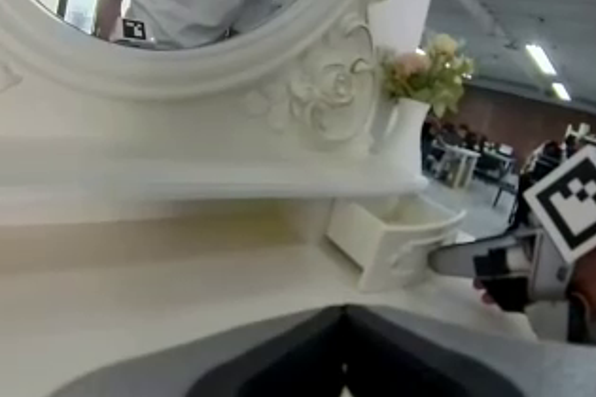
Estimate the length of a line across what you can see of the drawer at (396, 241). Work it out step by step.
True size ≈ 13.4 cm
Edges: (337, 249), (455, 235)
Size in the image = √((455 - 337)² + (249 - 235)²) = 119 px
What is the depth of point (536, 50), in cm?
318.5
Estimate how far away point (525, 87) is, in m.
4.606
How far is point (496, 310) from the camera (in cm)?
27.3
